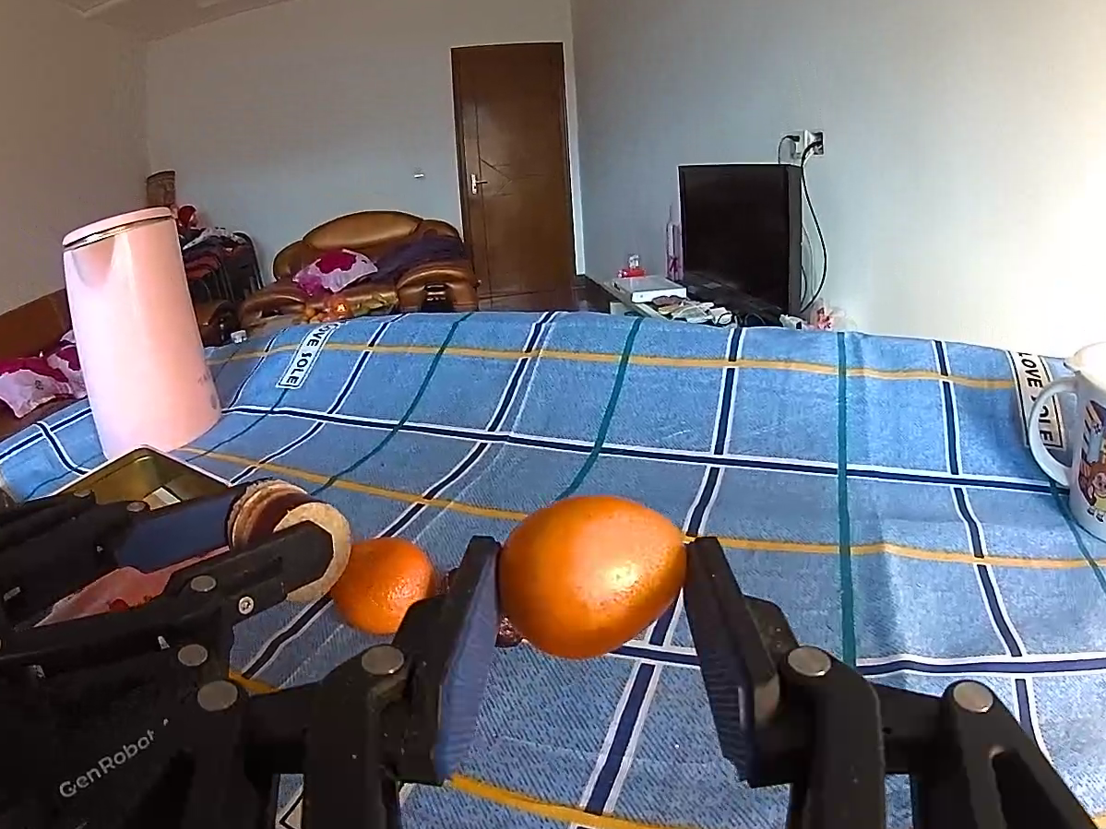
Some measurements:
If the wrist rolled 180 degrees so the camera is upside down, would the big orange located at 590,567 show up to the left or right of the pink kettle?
left

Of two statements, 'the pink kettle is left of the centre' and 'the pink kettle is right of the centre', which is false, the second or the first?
the second

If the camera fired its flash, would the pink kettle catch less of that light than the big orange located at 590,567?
yes

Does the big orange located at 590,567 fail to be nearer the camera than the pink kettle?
no

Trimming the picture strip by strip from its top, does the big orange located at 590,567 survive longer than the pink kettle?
yes

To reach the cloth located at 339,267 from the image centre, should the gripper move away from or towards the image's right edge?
away from

